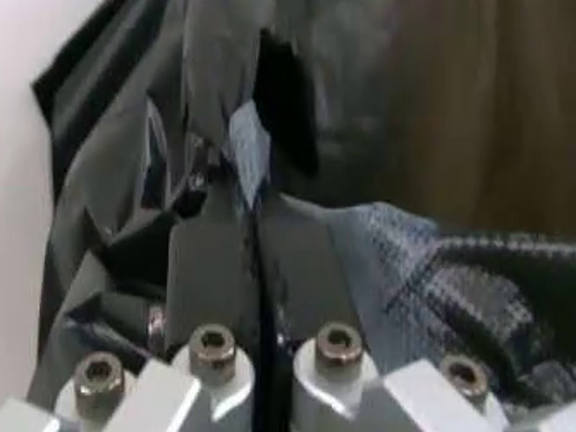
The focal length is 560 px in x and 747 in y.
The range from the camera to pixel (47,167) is thirty-seven centimetres.
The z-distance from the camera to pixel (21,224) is thirty-seven centimetres.
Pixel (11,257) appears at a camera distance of thirty-seven centimetres.
